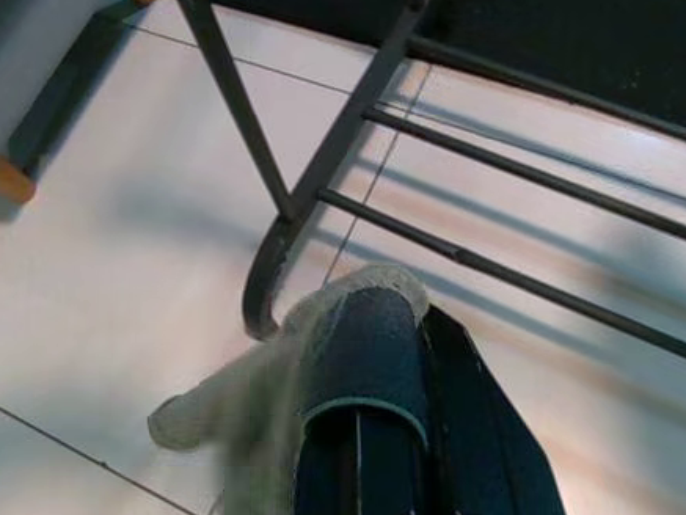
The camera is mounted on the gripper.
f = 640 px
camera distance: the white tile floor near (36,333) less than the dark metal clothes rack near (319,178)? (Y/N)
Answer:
N
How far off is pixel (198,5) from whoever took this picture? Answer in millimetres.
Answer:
about 380 mm
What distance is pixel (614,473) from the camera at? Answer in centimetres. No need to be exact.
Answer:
about 62 cm
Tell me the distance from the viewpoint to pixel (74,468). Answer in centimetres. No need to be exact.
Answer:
about 71 cm
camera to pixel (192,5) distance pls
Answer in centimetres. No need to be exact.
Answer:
about 38 cm
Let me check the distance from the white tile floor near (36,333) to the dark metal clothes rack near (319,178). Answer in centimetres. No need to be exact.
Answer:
about 41 cm
